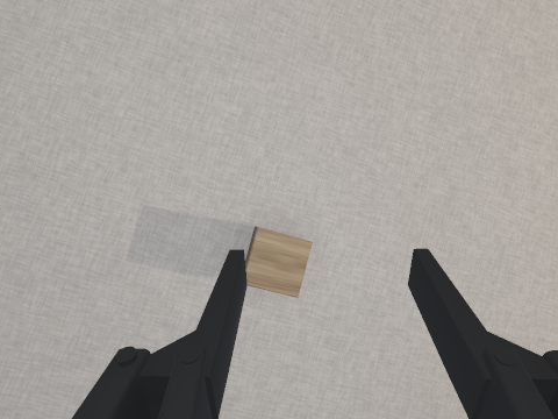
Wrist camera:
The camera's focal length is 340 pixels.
the surface at (207, 15) depth value (centimeters): 35
distance camera to the cube at pixel (277, 262) (centimeters): 30
the surface at (76, 11) z-depth (centimeters): 34
